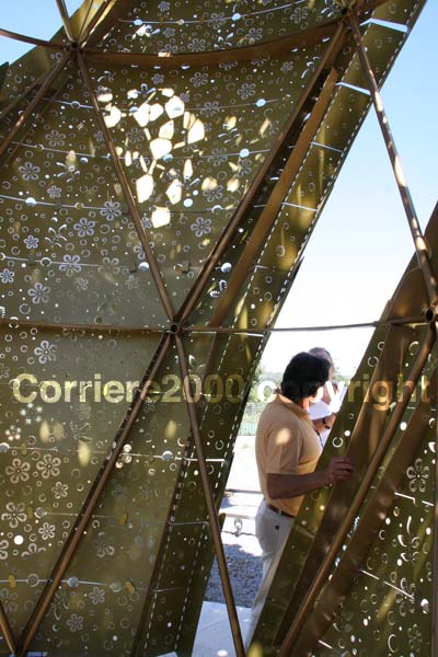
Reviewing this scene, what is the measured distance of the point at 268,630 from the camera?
4.38 metres

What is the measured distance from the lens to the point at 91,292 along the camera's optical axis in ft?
18.8

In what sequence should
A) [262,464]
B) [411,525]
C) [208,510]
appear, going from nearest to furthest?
[411,525] < [262,464] < [208,510]

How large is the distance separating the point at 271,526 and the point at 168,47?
12.1ft

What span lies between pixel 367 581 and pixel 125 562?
2.23 meters

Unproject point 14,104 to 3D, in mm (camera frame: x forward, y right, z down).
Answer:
(5699, -1562, -1713)

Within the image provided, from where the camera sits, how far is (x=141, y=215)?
5707 millimetres

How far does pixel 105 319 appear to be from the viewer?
18.6 ft

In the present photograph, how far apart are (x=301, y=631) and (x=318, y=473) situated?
35.3 inches

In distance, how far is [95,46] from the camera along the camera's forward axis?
19.0ft

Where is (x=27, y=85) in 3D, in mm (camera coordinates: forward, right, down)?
(5746, -1474, -1870)

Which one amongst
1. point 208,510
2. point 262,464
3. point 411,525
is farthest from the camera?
point 208,510

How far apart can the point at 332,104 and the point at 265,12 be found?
3.09 ft

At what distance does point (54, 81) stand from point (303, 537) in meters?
3.86

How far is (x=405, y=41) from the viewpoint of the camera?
5.00 meters

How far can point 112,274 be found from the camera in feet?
18.8

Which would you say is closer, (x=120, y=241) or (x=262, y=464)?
(x=262, y=464)

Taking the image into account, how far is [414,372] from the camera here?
11.9 feet

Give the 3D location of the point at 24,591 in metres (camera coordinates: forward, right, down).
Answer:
(5.39, -1.41, 1.91)

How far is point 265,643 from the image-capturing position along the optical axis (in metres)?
4.41

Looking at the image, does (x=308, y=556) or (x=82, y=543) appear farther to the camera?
(x=82, y=543)

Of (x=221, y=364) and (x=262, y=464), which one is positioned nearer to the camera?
(x=262, y=464)

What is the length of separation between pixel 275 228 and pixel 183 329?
994 mm
